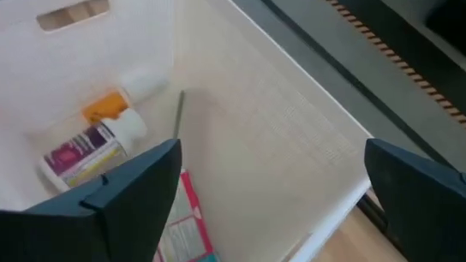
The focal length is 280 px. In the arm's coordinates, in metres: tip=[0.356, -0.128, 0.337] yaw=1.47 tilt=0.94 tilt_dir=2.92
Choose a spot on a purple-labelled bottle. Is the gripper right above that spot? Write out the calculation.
Purple-labelled bottle: at (86, 152)
Where the gripper would land: (223, 248)
Offset right in the picture ≈ -0.190 m
Offset up in the picture ≈ 0.100 m
Picture right, in the arm's axes = (cos(yaw), sin(yaw)) = (cos(1.47), sin(1.47)) = (0.101, 0.995)
Picture up, in the arm's axes = (-sin(yaw), cos(yaw)) = (-0.995, 0.101)
Move = offset right · picture right + offset up · picture up = -0.190 · (0.101, 0.995) + 0.100 · (-0.995, 0.101) = (-0.119, -0.179) m
New position = tip + move = (0.356, -0.128) + (-0.119, -0.179) = (0.237, -0.307) m
Length of the move = √((-0.119)² + (-0.179)²) = 0.215 m
Lined up (within 0.02 m)? 0.215 ≥ 0.02, so no
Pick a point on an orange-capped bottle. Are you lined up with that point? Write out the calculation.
Orange-capped bottle: at (109, 106)
Where the gripper would land: (223, 248)
Offset right in the picture ≈ -0.193 m
Offset up in the picture ≈ 0.191 m
Picture right, in the arm's axes = (cos(yaw), sin(yaw)) = (cos(1.47), sin(1.47)) = (0.101, 0.995)
Picture up, in the arm's axes = (-sin(yaw), cos(yaw)) = (-0.995, 0.101)
Move = offset right · picture right + offset up · picture up = -0.193 · (0.101, 0.995) + 0.191 · (-0.995, 0.101) = (-0.210, -0.173) m
New position = tip + move = (0.356, -0.128) + (-0.210, -0.173) = (0.146, -0.301) m
Length of the move = √((-0.210)² + (-0.173)²) = 0.272 m
Lined up (within 0.02 m)? 0.272 ≥ 0.02, so no
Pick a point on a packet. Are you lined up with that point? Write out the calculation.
Packet: at (183, 228)
Where the gripper would land: (223, 248)
Offset right in the picture ≈ -0.056 m
Offset up in the picture ≈ 0.021 m
Picture right, in the arm's axes = (cos(yaw), sin(yaw)) = (cos(1.47), sin(1.47)) = (0.101, 0.995)
Picture up, in the arm's axes = (-sin(yaw), cos(yaw)) = (-0.995, 0.101)
Move = offset right · picture right + offset up · picture up = -0.056 · (0.101, 0.995) + 0.021 · (-0.995, 0.101) = (-0.027, -0.054) m
New position = tip + move = (0.356, -0.128) + (-0.027, -0.054) = (0.329, -0.182) m
Length of the move = √((-0.027)² + (-0.054)²) = 0.060 m
Lined up (within 0.02 m)? 0.060 ≥ 0.02, so no
